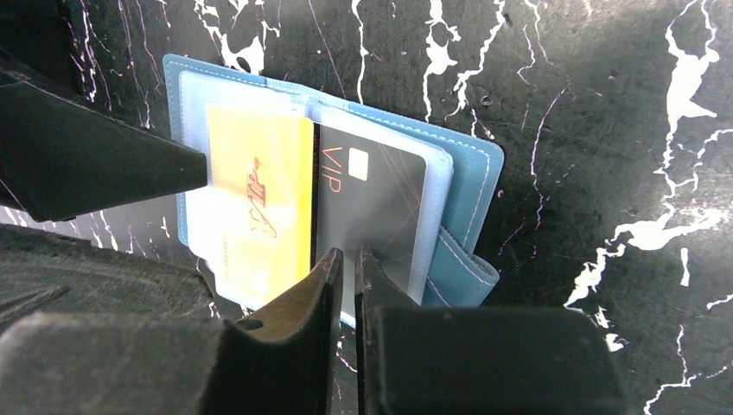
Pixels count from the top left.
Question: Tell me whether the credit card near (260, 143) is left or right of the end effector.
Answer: Left!

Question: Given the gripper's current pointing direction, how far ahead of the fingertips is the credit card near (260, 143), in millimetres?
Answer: Approximately 34 millimetres.

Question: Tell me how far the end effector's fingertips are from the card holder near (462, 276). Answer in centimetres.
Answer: 4.5 centimetres away.

